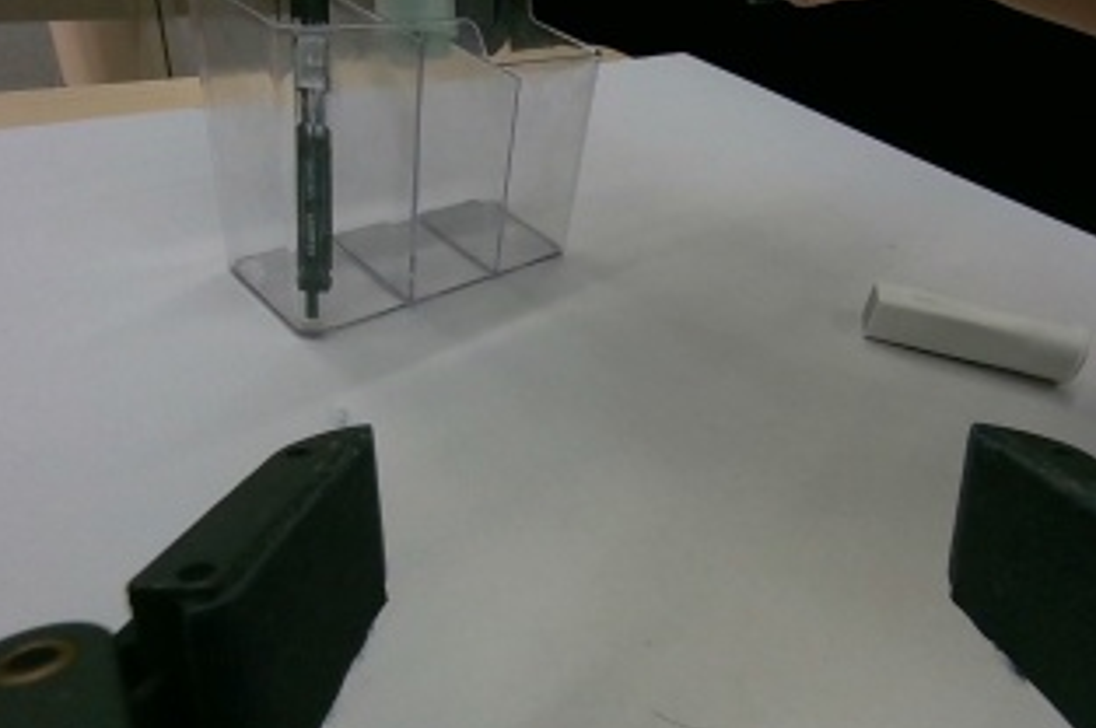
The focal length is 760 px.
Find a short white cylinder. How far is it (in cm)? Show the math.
Location: (975, 334)
Opposite edges: (867, 308), (1084, 361)
Size in pixels = sqrt((1084 - 867)^2 + (361 - 308)^2) = 223 px
Real size ≈ 9.3 cm
Depth = focal length * real size / size in pixels = 760 * 9.3 / 223 = 31.7 cm
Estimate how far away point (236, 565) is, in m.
0.068
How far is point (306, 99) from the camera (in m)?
0.210
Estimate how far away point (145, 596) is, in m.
0.064
